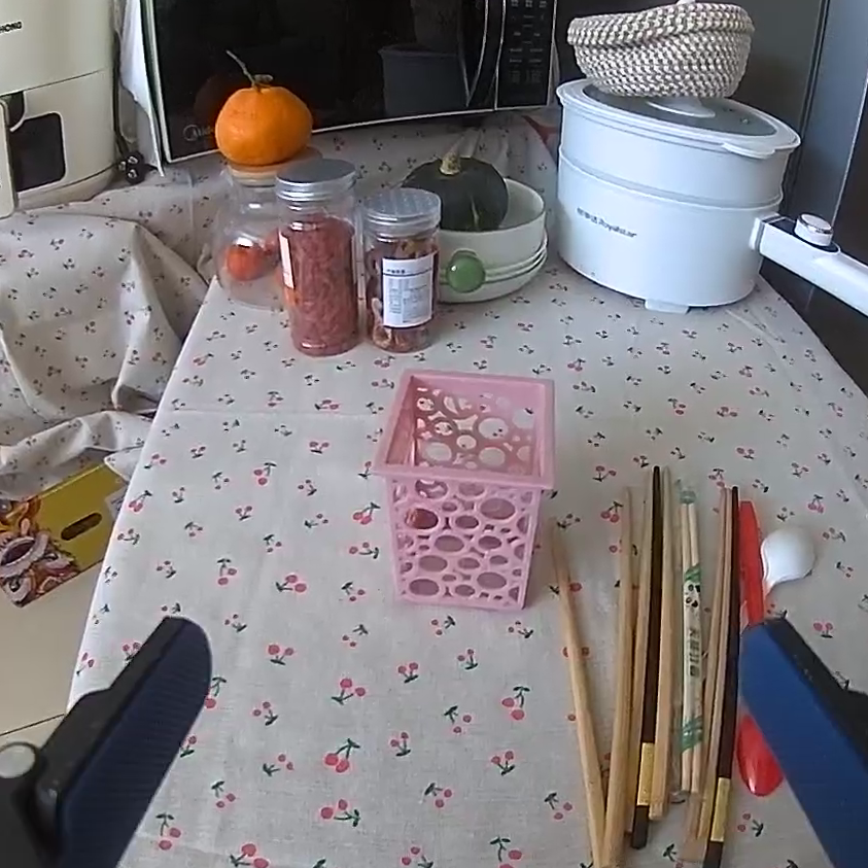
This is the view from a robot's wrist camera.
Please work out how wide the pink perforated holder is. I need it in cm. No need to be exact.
7
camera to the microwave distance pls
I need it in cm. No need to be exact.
53
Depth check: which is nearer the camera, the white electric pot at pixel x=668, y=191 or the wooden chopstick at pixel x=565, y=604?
wooden chopstick
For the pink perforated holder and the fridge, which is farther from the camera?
fridge
